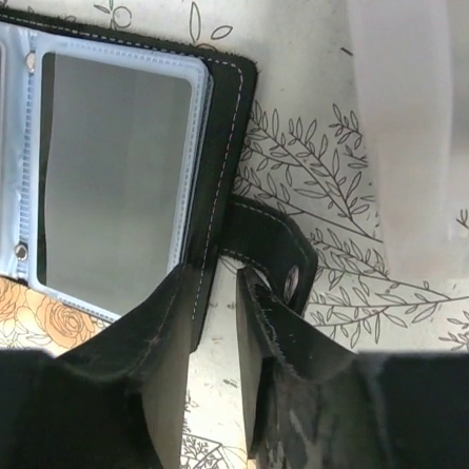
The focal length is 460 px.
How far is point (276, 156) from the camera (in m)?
0.139
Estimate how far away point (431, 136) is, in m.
0.122
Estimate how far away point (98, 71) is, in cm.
14.0
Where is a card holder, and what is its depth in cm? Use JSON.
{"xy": [58, 126], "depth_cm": 15.0}
